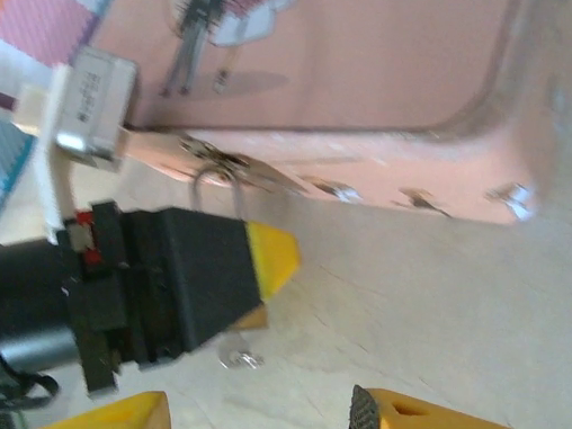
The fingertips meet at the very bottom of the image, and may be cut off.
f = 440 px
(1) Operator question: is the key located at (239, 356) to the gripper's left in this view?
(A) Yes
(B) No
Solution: A
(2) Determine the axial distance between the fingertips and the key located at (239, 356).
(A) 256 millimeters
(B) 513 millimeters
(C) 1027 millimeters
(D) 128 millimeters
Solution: D
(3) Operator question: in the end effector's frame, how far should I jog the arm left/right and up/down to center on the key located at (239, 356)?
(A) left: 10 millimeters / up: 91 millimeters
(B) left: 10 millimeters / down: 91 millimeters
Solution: B
